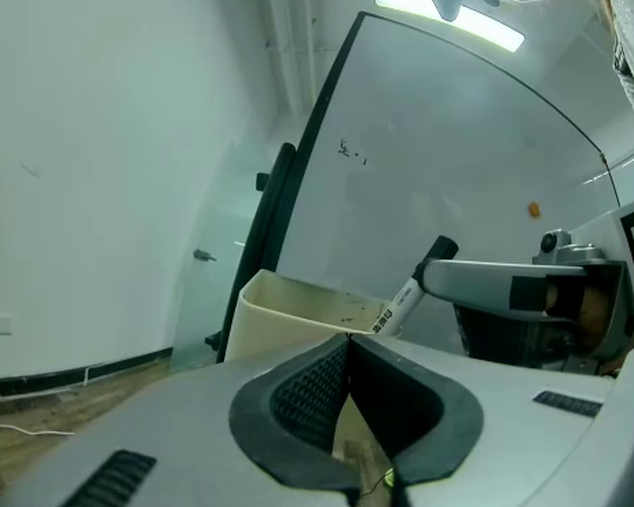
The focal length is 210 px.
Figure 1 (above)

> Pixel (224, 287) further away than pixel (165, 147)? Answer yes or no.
Yes.
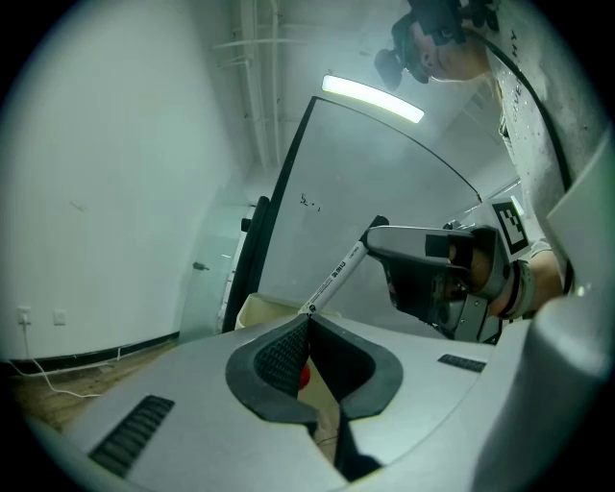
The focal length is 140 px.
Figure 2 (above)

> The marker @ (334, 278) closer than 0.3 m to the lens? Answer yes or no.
Yes.
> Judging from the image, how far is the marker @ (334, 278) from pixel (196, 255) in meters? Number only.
2.10
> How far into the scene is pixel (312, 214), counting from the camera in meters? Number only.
0.28
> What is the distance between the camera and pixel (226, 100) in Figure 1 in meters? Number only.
1.66
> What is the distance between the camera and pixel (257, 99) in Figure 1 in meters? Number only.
2.11
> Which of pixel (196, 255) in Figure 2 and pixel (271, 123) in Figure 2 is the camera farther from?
pixel (271, 123) in Figure 2
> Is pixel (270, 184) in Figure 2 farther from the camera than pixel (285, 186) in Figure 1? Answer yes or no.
Yes.
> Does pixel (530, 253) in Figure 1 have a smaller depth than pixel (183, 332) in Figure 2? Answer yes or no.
Yes.
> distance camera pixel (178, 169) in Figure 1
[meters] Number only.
1.45
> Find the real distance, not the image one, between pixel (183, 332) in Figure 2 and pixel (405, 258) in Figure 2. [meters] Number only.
2.37
